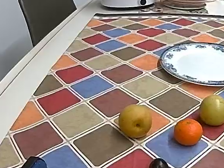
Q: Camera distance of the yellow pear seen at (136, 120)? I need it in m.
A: 0.334 m
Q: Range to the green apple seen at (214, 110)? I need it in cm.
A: 35.7 cm
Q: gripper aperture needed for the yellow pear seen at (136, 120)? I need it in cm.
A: 4.8 cm
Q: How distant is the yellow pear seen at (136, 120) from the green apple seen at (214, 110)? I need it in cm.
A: 11.9 cm
